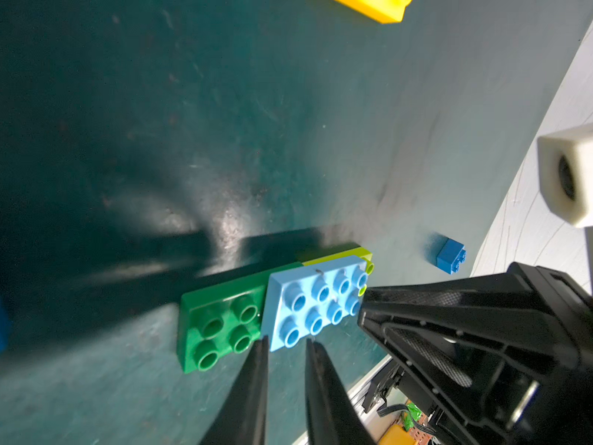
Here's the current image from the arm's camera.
What's the approach distance from the fingertips to the light blue brick at pixel x=311, y=294? A rough figure will do.
Answer:
3 centimeters
Does the end effector have to travel left to line up with the dark green rectangular plastic brick at pixel x=220, y=311? True or false?
Answer:
true
Across and up/down, how far is the light blue brick at pixel x=311, y=294 from where the TCP is pointing? A rough figure will do.
Answer:
right 1 centimeter, then up 0 centimeters
